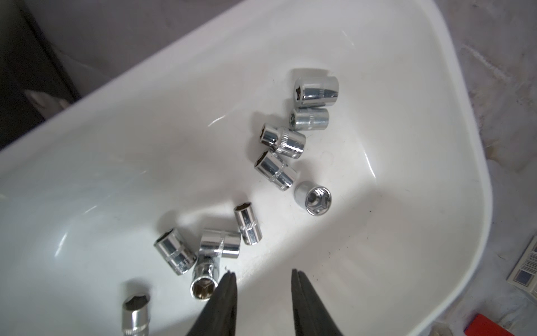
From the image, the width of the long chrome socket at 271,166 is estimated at 1.5 centimetres.
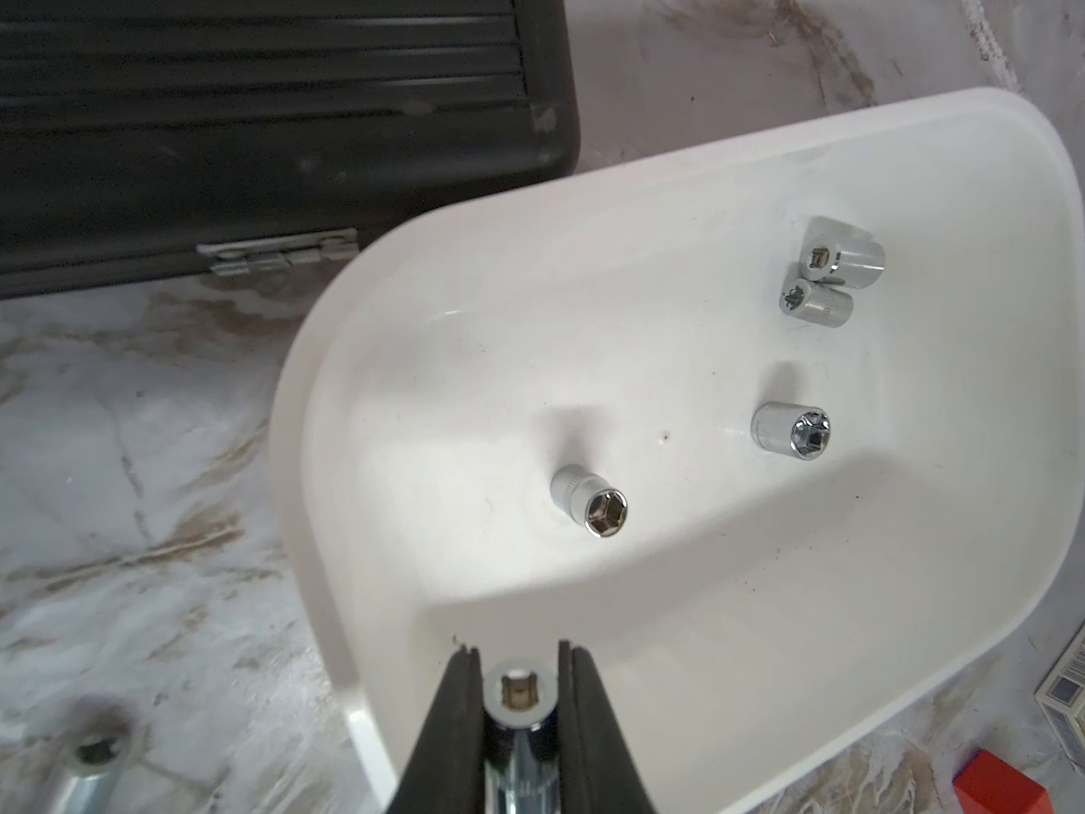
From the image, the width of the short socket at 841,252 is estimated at 3.1 centimetres.
